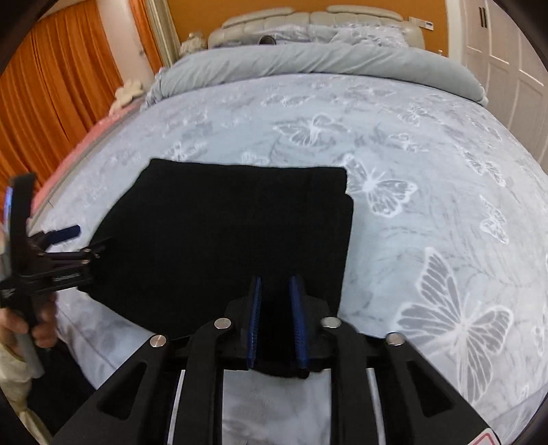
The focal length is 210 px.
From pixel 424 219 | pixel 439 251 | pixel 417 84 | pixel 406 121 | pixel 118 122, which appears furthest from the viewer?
pixel 118 122

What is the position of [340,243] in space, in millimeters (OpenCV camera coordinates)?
(52, 10, 162)

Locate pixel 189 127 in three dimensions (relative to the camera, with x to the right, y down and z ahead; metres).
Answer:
(-0.221, -0.270, 0.482)

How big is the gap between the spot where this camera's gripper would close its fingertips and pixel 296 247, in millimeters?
44

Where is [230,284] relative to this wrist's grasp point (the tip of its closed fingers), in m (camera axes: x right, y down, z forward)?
(-0.035, 0.005, 0.030)

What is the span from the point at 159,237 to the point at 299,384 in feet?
0.607

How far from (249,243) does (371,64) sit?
867 millimetres

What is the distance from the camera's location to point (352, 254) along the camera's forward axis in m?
0.189

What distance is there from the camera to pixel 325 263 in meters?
0.153

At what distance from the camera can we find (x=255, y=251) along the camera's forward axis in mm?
168

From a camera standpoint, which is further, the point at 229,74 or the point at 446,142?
the point at 229,74

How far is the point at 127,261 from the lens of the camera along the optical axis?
0.594 ft

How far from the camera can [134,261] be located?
0.182 m

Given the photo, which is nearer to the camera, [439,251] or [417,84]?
[439,251]

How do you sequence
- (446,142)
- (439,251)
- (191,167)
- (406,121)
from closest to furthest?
(439,251), (191,167), (446,142), (406,121)

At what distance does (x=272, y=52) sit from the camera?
0.712 metres

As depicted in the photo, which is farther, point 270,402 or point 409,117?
point 409,117

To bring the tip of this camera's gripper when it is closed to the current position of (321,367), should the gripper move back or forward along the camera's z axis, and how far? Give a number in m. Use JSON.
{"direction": "back", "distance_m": 0.065}

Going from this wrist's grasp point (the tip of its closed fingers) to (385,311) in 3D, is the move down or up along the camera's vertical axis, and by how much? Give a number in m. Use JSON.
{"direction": "down", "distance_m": 0.030}

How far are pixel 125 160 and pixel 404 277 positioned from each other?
66.1 cm

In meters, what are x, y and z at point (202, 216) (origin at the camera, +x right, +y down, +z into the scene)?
(-0.070, -0.013, 0.199)

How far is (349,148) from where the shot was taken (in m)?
0.295

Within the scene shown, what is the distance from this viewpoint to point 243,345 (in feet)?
0.225

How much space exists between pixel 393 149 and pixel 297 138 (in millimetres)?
160

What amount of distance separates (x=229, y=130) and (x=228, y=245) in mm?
331

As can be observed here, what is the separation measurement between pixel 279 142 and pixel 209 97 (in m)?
0.567

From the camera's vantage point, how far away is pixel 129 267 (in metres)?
0.178
